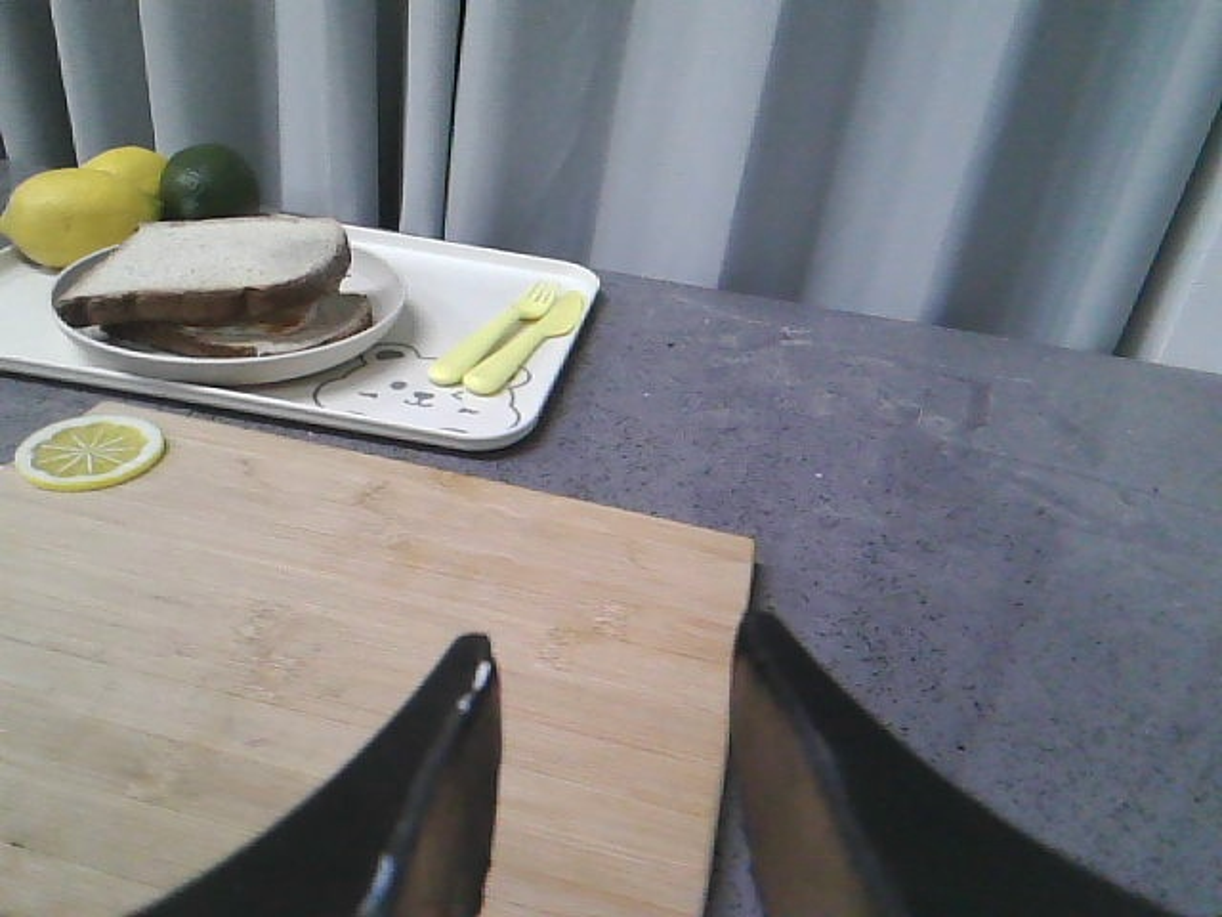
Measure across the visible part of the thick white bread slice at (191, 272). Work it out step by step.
Real size ≈ 14.6 cm
Edge pixels: (77, 280), (349, 263)
Size in the image = √((349 − 77)² + (280 − 263)²) = 273 px
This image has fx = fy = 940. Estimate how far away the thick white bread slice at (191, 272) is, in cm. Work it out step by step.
Distance from the camera = focal length × real size / size in the image = 940 × 14.6 / 273 = 50.3 cm
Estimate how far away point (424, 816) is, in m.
0.074
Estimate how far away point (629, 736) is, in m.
0.320
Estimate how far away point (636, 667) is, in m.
0.349
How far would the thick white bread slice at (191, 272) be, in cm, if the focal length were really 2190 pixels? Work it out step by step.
Distance from the camera = focal length × real size / size in the image = 2190 × 14.6 / 273 = 117.1 cm
